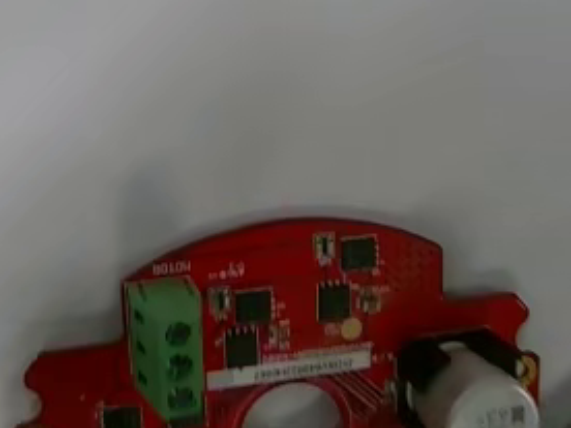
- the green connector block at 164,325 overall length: 2.0 centimeters
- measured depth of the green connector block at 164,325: 11.6 centimeters
